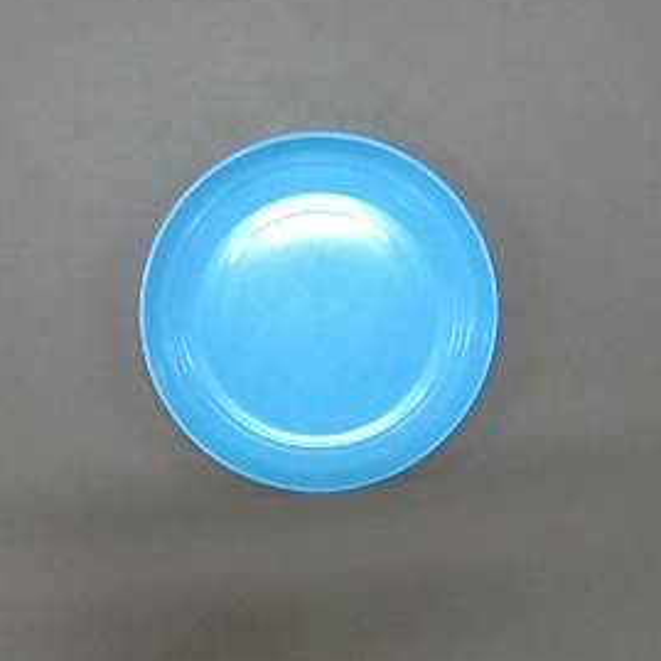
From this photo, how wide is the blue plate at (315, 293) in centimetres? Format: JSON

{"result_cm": 19.8}

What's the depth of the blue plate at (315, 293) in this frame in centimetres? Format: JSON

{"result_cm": 54.3}

